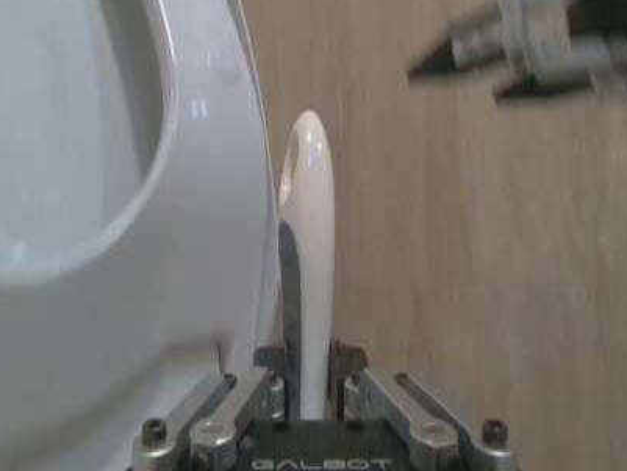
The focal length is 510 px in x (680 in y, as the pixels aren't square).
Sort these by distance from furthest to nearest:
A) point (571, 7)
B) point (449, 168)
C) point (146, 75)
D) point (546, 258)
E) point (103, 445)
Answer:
1. point (449, 168)
2. point (546, 258)
3. point (146, 75)
4. point (103, 445)
5. point (571, 7)

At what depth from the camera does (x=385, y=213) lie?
2.204 feet

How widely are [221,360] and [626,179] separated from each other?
41.5 centimetres

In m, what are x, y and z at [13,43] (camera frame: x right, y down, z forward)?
(-0.204, -0.098, 0.331)

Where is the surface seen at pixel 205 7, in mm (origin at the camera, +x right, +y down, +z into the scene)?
(-83, -131, 380)

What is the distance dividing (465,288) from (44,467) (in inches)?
18.06

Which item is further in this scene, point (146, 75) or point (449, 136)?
point (449, 136)

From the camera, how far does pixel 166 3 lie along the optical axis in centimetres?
34.8

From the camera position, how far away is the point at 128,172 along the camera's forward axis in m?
0.366

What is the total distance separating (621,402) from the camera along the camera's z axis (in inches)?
20.27

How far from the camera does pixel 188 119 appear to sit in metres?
0.334

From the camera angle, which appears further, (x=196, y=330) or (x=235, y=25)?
(x=235, y=25)

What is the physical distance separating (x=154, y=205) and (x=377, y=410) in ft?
0.674

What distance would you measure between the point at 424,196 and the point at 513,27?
1.345 feet

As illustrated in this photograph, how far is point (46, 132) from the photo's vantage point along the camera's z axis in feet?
1.112

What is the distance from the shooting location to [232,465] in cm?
11.9

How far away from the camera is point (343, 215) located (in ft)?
2.339

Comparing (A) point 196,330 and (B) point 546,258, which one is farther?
(B) point 546,258

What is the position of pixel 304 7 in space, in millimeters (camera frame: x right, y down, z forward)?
(-15, -261, 765)

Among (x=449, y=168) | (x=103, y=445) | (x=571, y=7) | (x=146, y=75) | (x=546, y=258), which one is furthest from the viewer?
(x=449, y=168)

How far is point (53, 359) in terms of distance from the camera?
0.278 meters

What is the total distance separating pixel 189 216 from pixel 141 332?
0.063 m

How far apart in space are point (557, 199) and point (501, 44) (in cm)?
35.3
